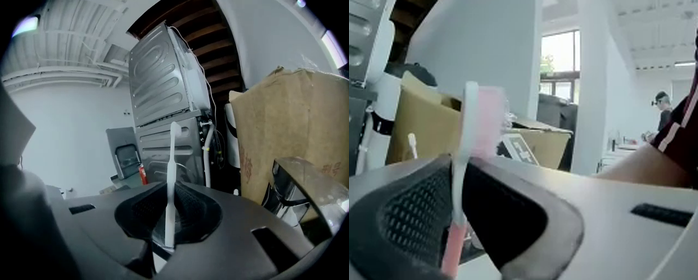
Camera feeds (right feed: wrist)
Prompt: What's the camera depth reading for the spot at pixel <389, 47>?
Response: 47.2 centimetres

Prompt: At what distance from the camera does the spot at pixel <366, 46> appear?
Response: 38.0 centimetres

Prompt: Which is at a greater distance from the camera, the spot at pixel <536, 135> or the spot at pixel <404, 21>?
Response: The spot at pixel <404, 21>

Prompt: Guess how far the spot at pixel <375, 115> is from the lens.
Response: 96.2 centimetres

Prompt: which of the spot at pixel <590, 29> and the spot at pixel <536, 96> does the camera see from farther away
Response: The spot at pixel <590, 29>

